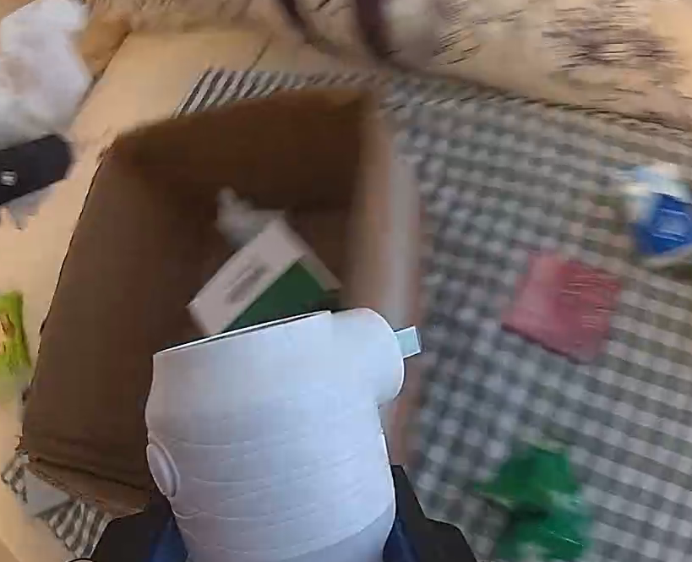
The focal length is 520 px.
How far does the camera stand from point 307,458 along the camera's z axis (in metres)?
0.083

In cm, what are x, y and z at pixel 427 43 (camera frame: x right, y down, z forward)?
(8.1, -22.4, 45.1)

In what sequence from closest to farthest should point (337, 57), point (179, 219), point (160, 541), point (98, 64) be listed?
1. point (160, 541)
2. point (179, 219)
3. point (337, 57)
4. point (98, 64)

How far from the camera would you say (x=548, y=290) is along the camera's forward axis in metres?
0.357

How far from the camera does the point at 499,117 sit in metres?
0.431

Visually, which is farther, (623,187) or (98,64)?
(98,64)

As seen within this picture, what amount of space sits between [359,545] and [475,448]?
264 millimetres

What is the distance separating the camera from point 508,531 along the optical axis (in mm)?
297

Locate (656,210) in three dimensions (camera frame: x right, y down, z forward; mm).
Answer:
(222, -56, 322)

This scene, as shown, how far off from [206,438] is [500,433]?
0.288m

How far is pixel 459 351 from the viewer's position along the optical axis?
36.2cm

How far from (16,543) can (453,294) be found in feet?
1.690

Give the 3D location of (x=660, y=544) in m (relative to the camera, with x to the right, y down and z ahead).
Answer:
(0.209, 0.158, 0.257)

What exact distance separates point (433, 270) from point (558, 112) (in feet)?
0.605

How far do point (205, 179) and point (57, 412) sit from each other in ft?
0.719

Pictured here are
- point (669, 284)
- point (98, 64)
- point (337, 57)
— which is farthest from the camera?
point (98, 64)

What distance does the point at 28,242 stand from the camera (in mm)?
617

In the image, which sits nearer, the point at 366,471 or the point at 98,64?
the point at 366,471

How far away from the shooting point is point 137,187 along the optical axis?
38.6 centimetres

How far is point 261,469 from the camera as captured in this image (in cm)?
8.0

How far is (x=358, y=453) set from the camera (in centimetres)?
8.9

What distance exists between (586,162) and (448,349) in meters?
0.193

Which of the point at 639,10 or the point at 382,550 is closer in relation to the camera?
the point at 382,550
